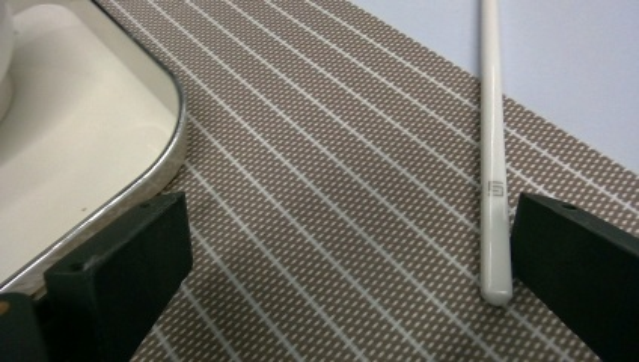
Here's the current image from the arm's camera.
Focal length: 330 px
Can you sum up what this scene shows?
A brown woven mat with pale stripes covers most of the view, with a slender white stick resting on it at the right. A cream tray with a shiny rim sits at the left, and dark gripper fingers reach in from both lower sides.
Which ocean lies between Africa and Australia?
The Indian Ocean
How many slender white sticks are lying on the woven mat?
Just one
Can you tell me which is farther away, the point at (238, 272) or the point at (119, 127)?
The point at (119, 127)
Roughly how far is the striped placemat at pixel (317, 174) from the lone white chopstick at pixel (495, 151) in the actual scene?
About 6.0 cm
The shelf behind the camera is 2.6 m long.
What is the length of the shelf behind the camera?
The shelf is 2.6 m long.
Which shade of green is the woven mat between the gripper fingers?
It's brown, not green
